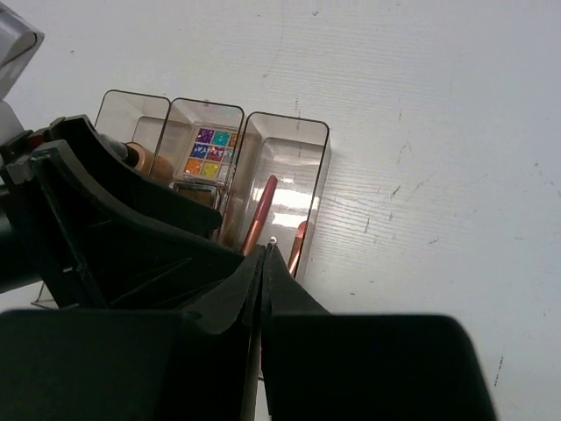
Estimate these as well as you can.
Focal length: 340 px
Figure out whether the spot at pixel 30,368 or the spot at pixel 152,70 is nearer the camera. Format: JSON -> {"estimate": "spot at pixel 30,368"}
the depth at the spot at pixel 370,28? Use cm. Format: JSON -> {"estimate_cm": 37.5}
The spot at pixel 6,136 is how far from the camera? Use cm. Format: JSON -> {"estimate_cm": 16.6}
